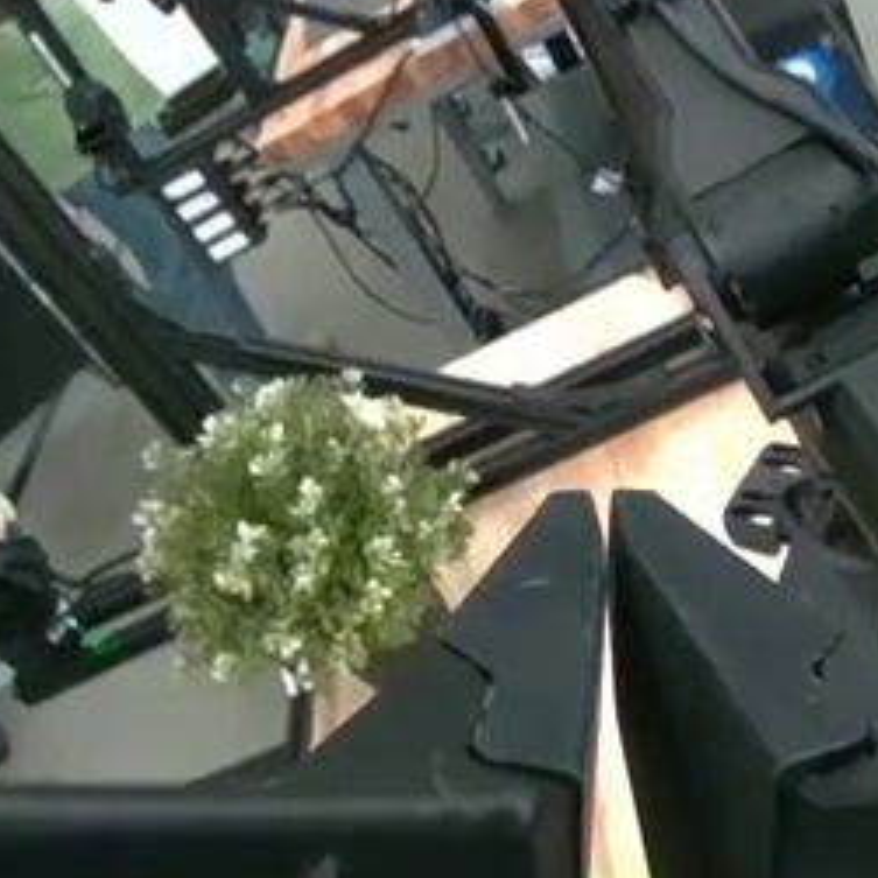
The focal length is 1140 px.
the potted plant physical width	15.7 cm
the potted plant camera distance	58.3 cm
